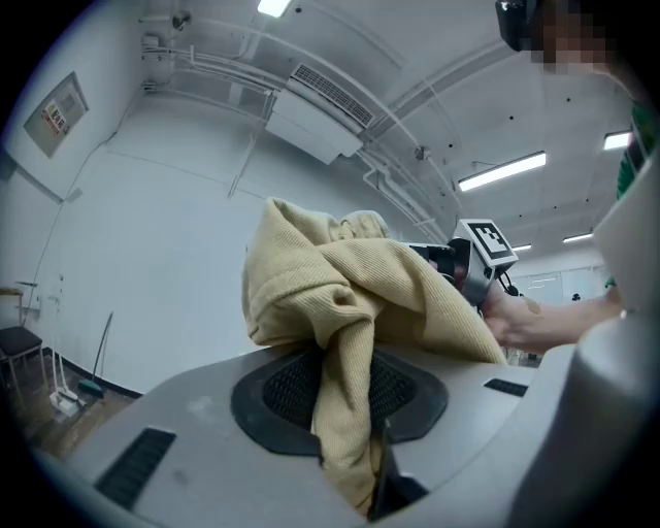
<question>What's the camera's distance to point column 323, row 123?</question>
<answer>approx. 123.3 cm</answer>
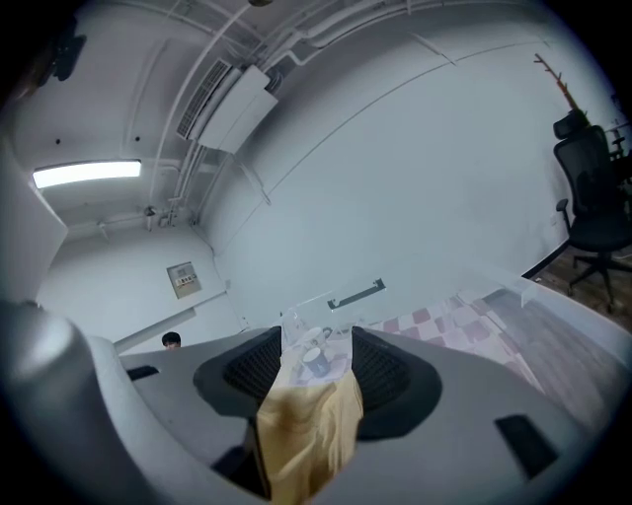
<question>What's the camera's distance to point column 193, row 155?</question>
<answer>approx. 141.6 cm</answer>
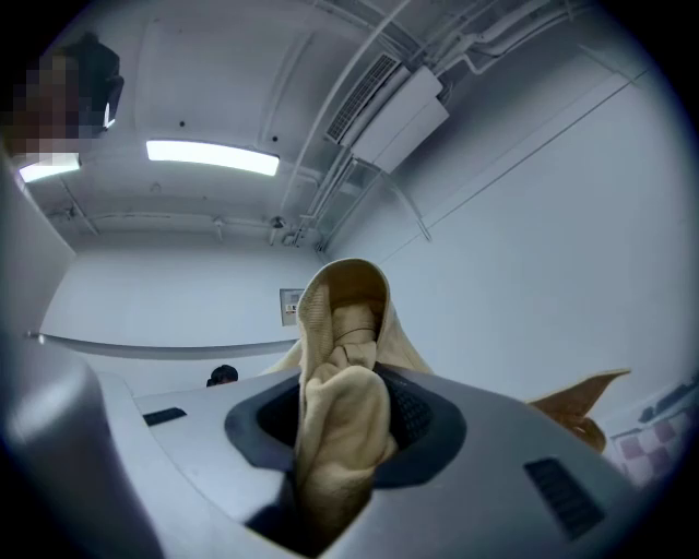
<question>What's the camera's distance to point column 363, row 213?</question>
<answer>approx. 219.6 cm</answer>
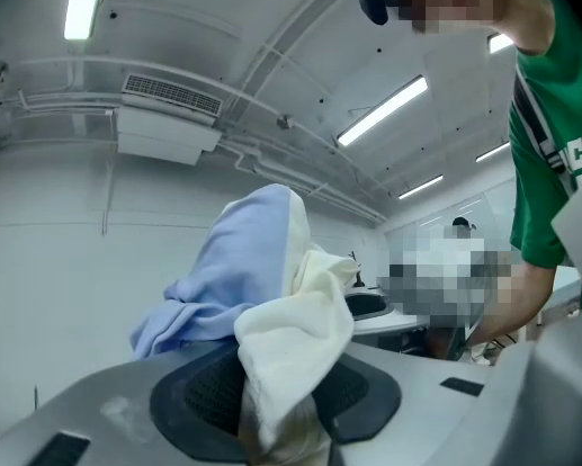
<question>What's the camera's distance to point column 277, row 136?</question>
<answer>approx. 258.6 cm</answer>
